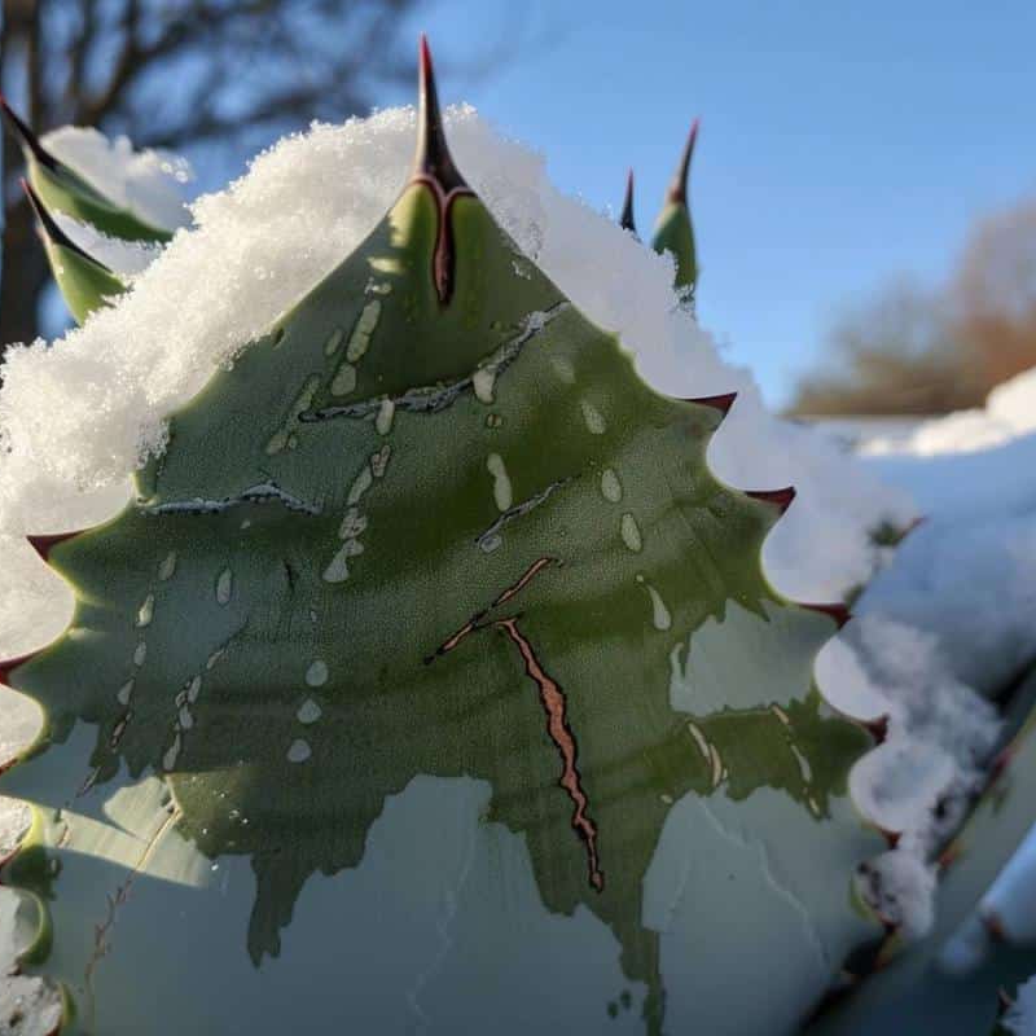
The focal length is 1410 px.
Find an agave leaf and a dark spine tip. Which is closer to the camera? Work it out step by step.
Agave leaf: pixel (77, 189), depth ≈ 40.7 cm
Dark spine tip: pixel (433, 131), depth ≈ 26.0 cm
Depths: 26.0 < 40.7
Answer: dark spine tip
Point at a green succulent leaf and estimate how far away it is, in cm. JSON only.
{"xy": [679, 223], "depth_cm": 40.1}
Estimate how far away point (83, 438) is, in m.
0.293
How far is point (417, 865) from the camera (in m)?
0.283
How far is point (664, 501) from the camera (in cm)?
28.2
